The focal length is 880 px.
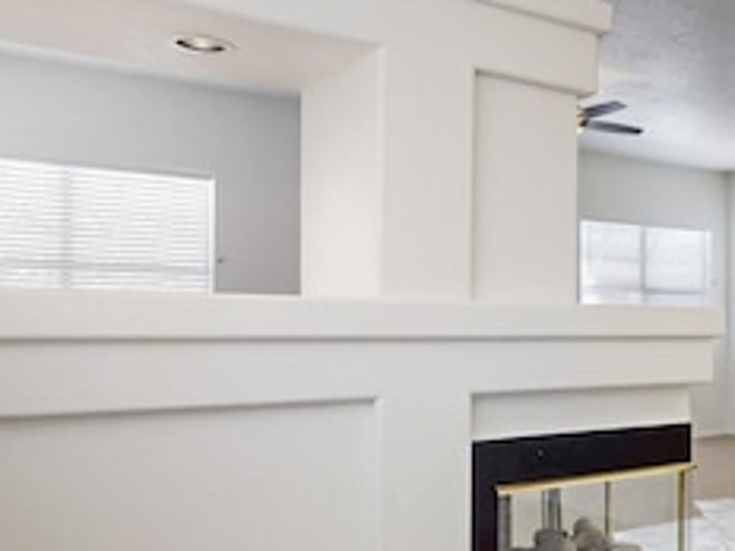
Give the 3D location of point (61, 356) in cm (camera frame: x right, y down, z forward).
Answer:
(-76, 22, 257)

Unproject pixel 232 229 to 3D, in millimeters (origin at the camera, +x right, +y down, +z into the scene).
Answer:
(-918, -327, 7031)

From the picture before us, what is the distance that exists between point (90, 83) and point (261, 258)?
5.29ft

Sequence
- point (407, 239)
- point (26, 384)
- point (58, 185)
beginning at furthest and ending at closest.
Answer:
point (58, 185) → point (407, 239) → point (26, 384)

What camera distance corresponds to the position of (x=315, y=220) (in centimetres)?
343

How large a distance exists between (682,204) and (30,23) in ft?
25.5

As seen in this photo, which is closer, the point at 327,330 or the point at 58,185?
the point at 327,330

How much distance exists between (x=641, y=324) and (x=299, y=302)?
4.56 ft

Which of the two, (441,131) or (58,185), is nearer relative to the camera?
(441,131)

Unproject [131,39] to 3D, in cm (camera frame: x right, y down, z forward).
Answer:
(-70, -74, 313)

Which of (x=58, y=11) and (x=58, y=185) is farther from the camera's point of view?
(x=58, y=185)

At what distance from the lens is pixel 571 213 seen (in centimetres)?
334

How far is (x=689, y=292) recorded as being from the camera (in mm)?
9494

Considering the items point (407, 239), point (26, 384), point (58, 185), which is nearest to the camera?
point (26, 384)

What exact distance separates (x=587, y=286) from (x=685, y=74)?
125 inches

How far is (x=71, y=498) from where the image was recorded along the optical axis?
2580mm

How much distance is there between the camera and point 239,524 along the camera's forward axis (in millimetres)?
2748

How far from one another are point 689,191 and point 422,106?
23.7 ft

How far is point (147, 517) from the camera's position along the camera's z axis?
8.69 ft

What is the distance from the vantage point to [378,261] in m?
3.01

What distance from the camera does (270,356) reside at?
2.78 meters

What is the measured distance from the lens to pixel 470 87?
123 inches

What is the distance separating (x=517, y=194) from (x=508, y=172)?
0.09 meters
